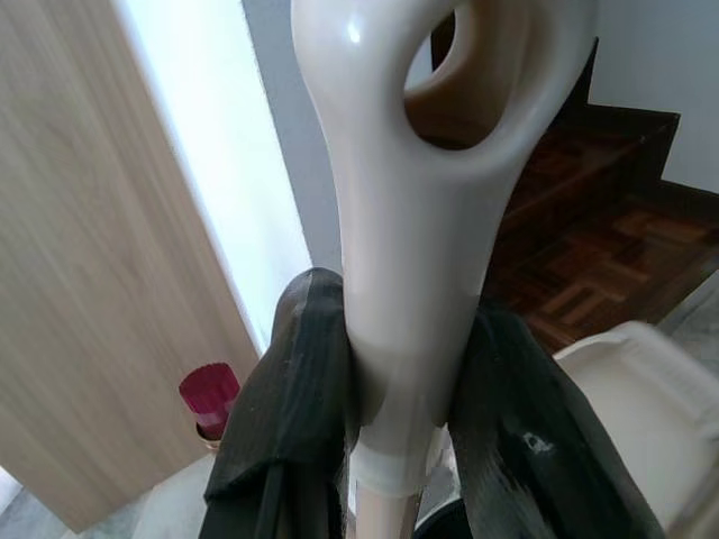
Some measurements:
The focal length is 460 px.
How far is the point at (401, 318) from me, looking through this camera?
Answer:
It's 66 mm away.
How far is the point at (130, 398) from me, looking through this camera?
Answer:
It's 854 mm away.
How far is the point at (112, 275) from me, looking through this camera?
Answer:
It's 751 mm away.
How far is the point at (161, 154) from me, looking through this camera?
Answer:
It's 717 mm away.
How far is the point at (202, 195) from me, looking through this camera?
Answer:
It's 702 mm away.
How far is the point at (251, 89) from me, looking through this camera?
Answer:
It's 324 mm away.
